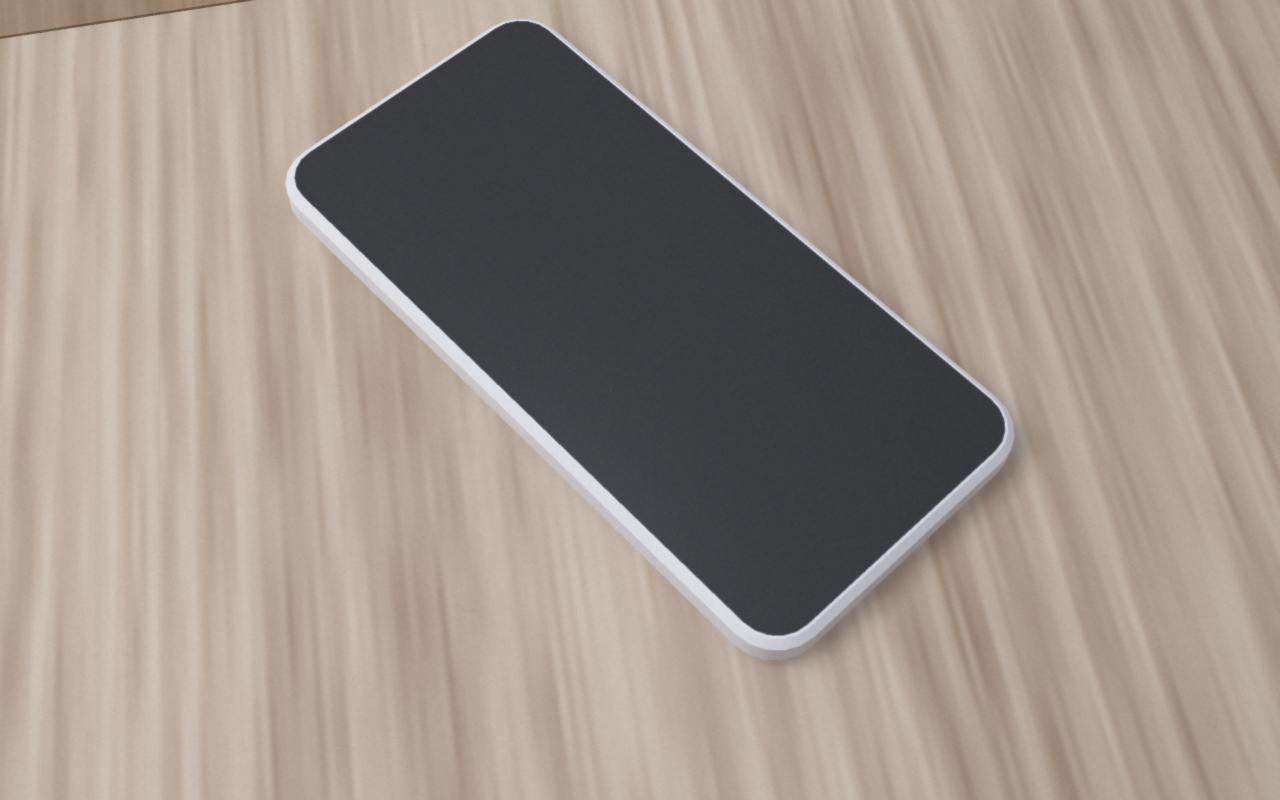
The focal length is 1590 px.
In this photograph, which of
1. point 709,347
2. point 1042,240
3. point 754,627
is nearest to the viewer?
point 754,627

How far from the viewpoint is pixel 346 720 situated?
0.279 meters

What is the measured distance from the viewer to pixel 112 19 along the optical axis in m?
0.358

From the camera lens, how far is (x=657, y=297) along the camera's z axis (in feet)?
1.031

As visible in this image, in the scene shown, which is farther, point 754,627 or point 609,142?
point 609,142

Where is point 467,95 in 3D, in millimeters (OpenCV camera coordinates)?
(-37, -65, 339)

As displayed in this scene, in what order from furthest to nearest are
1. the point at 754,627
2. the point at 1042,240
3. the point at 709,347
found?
the point at 1042,240, the point at 709,347, the point at 754,627

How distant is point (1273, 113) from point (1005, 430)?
11.1 centimetres

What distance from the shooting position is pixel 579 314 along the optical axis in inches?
12.29

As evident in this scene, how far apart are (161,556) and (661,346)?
0.101 meters

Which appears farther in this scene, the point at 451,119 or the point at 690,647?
the point at 451,119

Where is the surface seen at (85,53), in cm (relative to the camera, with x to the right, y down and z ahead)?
(-12.3, -7.7, 35.4)

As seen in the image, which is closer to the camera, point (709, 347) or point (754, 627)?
point (754, 627)

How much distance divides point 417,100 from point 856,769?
0.542ft

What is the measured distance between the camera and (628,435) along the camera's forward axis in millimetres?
299

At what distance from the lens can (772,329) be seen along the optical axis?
1.021 feet

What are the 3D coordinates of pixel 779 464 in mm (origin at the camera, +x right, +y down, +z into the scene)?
(26, 12, 296)

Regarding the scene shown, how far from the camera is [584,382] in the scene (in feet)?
0.999

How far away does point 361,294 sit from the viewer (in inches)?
12.73

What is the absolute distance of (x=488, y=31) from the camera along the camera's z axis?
349mm

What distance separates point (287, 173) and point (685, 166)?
0.082 m

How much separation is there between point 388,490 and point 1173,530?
148 mm

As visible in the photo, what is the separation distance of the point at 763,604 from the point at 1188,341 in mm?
108
